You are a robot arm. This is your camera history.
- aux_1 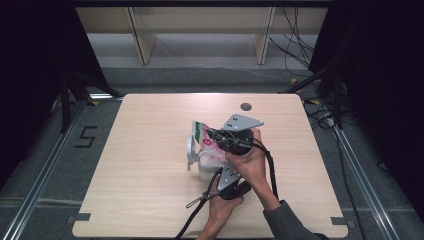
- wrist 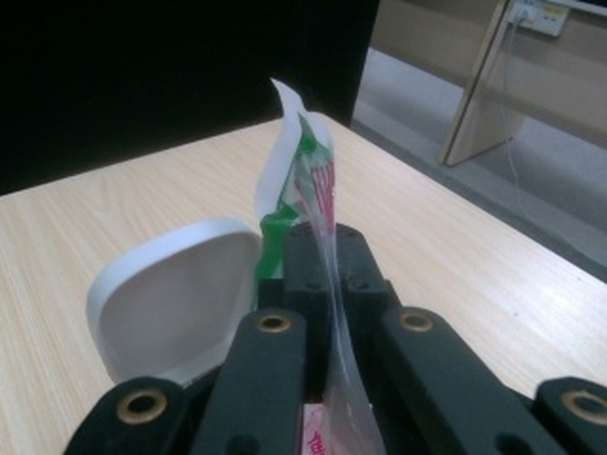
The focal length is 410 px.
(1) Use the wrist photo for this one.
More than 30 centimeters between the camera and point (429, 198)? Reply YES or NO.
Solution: YES.
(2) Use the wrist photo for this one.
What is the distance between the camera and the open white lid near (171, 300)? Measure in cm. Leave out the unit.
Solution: 15.4
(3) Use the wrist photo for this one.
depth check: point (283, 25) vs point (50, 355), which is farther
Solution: point (283, 25)
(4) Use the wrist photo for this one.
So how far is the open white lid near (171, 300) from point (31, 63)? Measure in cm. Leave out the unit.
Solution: 57.5
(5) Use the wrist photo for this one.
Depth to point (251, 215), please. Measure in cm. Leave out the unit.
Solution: 43.5
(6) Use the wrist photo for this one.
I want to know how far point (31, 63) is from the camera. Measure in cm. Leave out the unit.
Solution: 55.0
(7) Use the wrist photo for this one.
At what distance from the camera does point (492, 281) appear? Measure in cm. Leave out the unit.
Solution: 40.7
